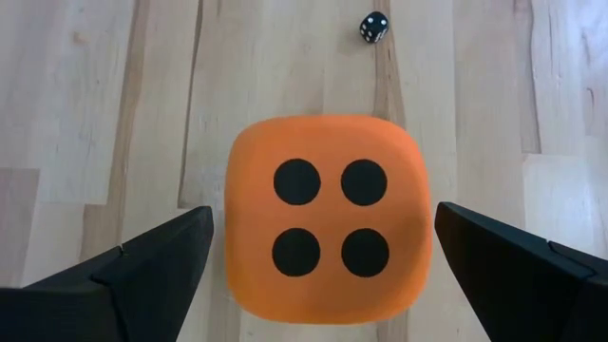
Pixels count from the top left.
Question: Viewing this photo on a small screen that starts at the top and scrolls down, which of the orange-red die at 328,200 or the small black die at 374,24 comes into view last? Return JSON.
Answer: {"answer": "the orange-red die"}

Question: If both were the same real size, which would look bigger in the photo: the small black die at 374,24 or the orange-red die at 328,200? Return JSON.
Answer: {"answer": "the orange-red die"}

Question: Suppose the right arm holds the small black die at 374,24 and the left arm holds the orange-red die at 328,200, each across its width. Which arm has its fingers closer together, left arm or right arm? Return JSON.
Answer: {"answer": "right arm"}

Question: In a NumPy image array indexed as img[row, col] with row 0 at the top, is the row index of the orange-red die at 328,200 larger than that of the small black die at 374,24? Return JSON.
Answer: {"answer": "yes"}

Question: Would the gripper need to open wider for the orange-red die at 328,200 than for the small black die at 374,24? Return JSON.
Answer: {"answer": "yes"}

